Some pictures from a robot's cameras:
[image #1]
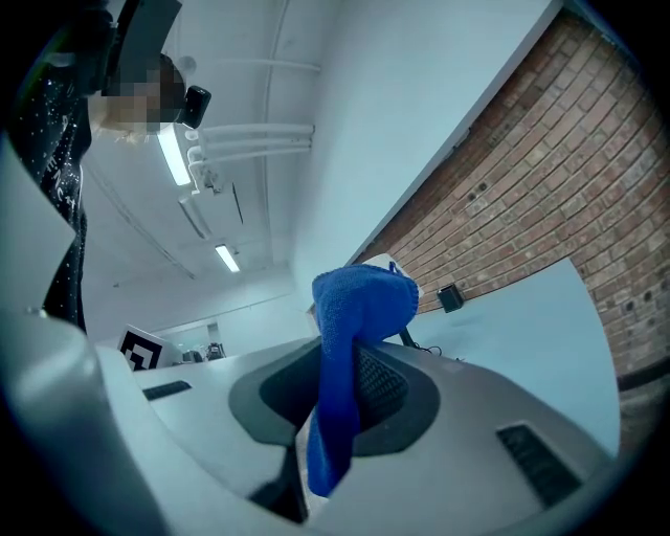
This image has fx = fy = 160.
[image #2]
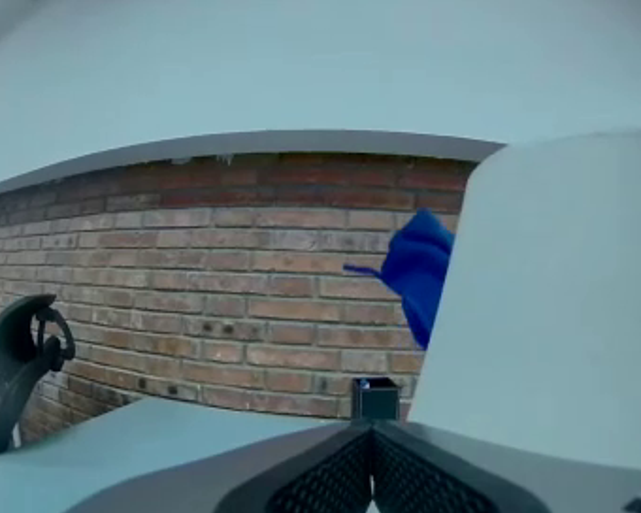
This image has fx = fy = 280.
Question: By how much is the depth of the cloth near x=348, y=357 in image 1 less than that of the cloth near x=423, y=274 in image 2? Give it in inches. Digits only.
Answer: 6.2

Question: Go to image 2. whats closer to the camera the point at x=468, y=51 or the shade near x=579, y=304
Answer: shade near x=579, y=304

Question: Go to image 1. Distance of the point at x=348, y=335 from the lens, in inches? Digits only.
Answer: 3.7

